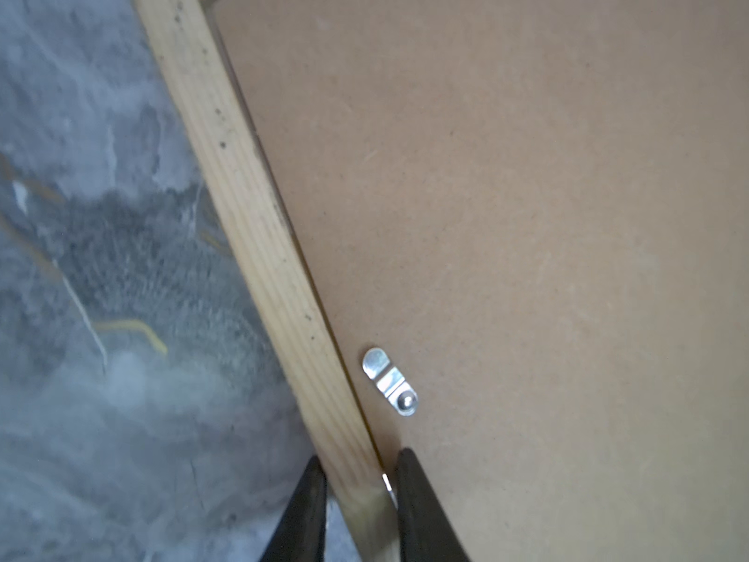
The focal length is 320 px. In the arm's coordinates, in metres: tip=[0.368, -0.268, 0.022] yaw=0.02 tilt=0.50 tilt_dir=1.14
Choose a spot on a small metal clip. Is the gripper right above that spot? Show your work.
Small metal clip: at (384, 373)
Going straight down, the gripper lands at: (357, 472)
Offset right in the image ≈ 0.010 m
Offset up in the image ≈ 0.026 m
Image right, in the arm's axes = (cos(yaw), sin(yaw)) = (cos(0.02), sin(0.02)) = (1.000, 0.020)
Image up, in the arm's axes = (-sin(yaw), cos(yaw)) = (-0.020, 1.000)
Move = offset right · image right + offset up · image up = 0.010 · (1.000, 0.020) + 0.026 · (-0.020, 1.000) = (0.009, 0.026) m
Target = tip + move = (0.368, -0.268) + (0.009, 0.026) = (0.377, -0.242) m
Length of the move = √(0.009² + 0.026²) = 0.028 m
Lined up (within 0.02 m)? 0.028 ≥ 0.02, so no
